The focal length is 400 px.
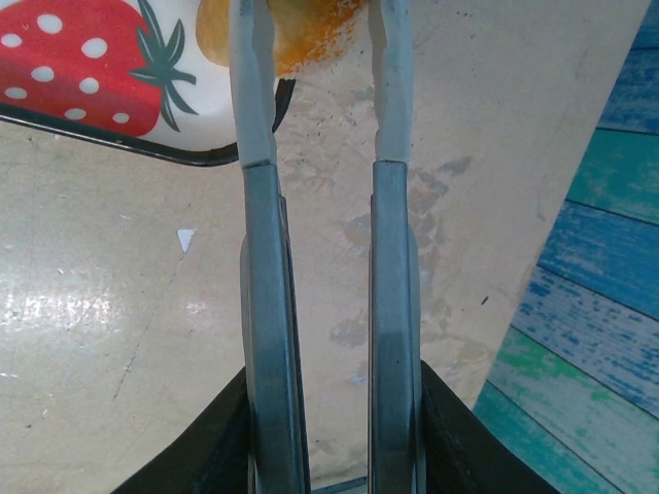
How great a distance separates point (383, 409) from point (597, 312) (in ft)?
1.396

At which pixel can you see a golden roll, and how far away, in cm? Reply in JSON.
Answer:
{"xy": [214, 35], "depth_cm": 16.7}

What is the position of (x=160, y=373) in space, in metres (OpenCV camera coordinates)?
(-0.105, 0.080, 0.248)

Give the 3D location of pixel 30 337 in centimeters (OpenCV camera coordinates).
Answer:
(-15.4, 4.7, 20.5)

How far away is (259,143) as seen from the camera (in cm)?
8.2

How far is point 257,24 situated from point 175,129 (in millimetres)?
119

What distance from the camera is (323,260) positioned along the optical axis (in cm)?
27.7

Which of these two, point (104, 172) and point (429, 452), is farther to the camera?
point (104, 172)

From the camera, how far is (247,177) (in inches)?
3.17

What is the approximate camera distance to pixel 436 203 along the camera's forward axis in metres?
0.307

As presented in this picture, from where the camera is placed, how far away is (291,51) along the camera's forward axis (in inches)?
5.27

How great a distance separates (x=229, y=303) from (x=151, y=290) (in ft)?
0.154

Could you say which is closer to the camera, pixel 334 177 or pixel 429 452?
pixel 429 452

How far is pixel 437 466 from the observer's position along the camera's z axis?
68 mm

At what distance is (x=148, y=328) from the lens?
0.234m

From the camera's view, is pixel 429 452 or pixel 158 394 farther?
pixel 158 394

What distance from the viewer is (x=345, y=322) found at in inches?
12.14

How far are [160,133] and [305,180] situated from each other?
8.8cm
